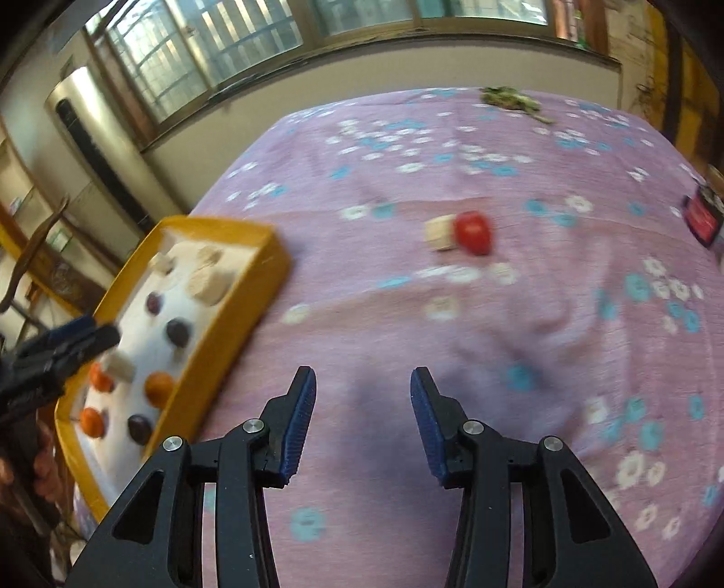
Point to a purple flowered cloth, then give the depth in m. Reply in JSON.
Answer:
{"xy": [453, 136], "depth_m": 0.299}

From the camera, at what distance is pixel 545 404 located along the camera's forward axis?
0.121m

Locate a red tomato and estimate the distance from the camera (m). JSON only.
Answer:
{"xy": [473, 232], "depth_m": 0.174}

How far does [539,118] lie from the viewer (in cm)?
28.9

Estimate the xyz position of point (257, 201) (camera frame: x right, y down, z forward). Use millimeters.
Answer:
(-131, -128, 324)

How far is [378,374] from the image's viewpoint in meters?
0.162

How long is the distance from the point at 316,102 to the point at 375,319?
1252mm

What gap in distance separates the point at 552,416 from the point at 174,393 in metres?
0.225

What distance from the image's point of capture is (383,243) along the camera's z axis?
22.1 cm

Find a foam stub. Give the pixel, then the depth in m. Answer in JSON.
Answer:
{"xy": [440, 233], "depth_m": 0.185}

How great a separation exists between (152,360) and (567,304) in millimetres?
352

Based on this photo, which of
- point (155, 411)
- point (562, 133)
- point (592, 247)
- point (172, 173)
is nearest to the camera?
point (592, 247)

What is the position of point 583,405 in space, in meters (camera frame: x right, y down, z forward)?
(0.127, 0.058, 0.111)

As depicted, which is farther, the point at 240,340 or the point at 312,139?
the point at 312,139

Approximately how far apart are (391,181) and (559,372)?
23.3cm

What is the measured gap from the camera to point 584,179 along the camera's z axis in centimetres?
20.4

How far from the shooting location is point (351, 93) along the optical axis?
955 millimetres

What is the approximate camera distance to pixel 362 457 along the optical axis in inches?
5.36

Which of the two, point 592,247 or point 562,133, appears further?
point 562,133

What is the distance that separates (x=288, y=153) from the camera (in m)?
0.382

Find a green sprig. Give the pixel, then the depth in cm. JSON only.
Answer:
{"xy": [509, 98], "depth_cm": 31.7}
